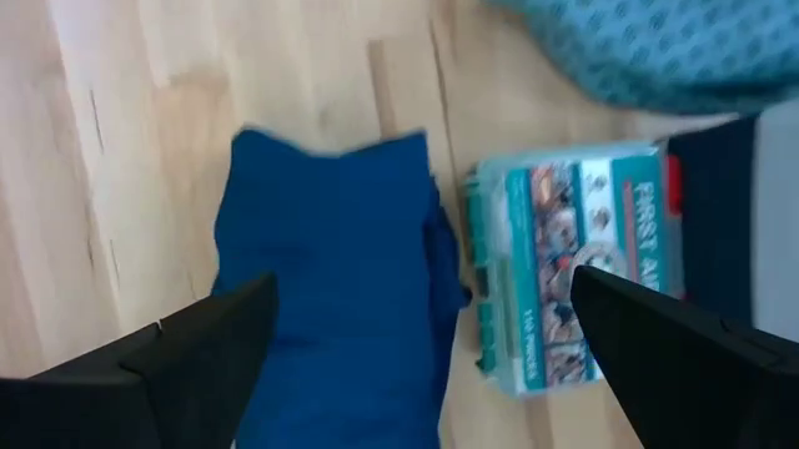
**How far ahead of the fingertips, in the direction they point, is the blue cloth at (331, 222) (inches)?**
3.3 inches

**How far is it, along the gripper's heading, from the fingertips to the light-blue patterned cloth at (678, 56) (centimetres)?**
16.9 centimetres

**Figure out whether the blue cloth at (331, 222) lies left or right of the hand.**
Left

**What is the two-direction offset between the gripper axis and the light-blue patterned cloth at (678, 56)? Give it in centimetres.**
16.0 centimetres right, 6.4 centimetres up

